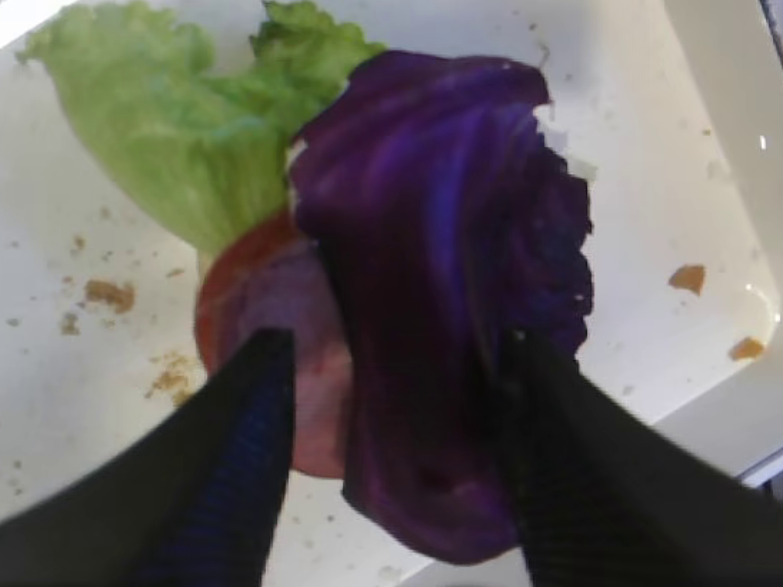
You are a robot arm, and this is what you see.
The arm's lateral step to align the jaws with the purple cabbage at pixel (439, 206) is 0.6cm right.
For the jaws to point directly at the purple cabbage at pixel (439, 206), the camera frame direction is up.
